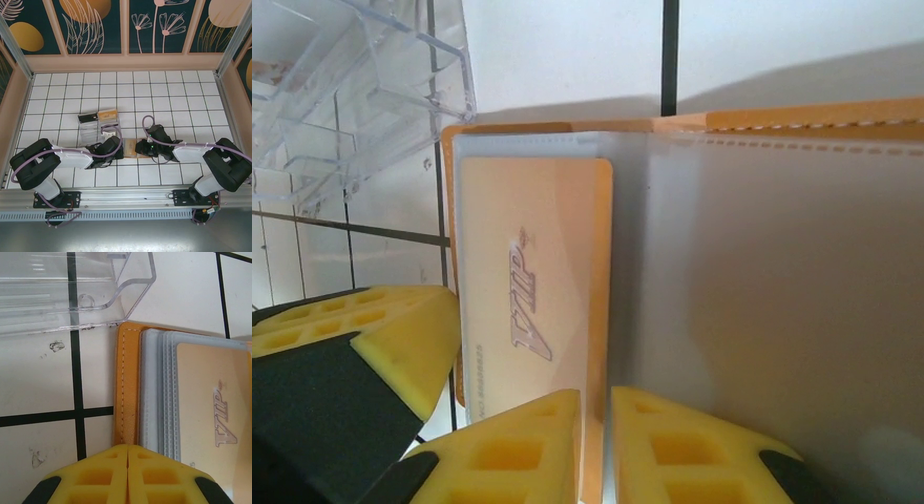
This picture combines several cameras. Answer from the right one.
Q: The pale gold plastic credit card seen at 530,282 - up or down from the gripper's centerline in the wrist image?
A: Up.
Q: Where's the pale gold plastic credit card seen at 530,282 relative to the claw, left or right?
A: Left.
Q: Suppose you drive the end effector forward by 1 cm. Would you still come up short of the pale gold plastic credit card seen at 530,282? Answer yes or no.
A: Yes.
